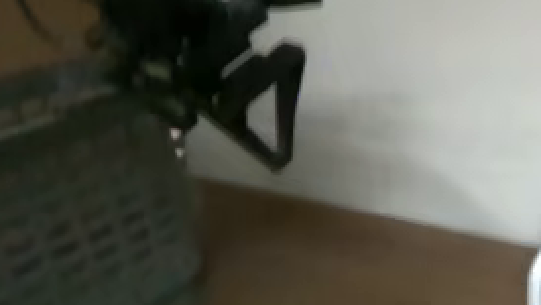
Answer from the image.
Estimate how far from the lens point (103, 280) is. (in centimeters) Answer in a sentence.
Point (103, 280) sits 68.5 cm from the camera.
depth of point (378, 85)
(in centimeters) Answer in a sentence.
The camera is separated from point (378, 85) by 83.1 cm.
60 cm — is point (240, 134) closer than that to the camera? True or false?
True
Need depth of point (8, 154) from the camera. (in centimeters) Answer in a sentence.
The distance from the camera to point (8, 154) is 59.3 cm.
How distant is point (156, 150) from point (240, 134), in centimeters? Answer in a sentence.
Between point (240, 134) and point (156, 150), the distance is 35.8 cm.
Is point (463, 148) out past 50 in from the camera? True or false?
False
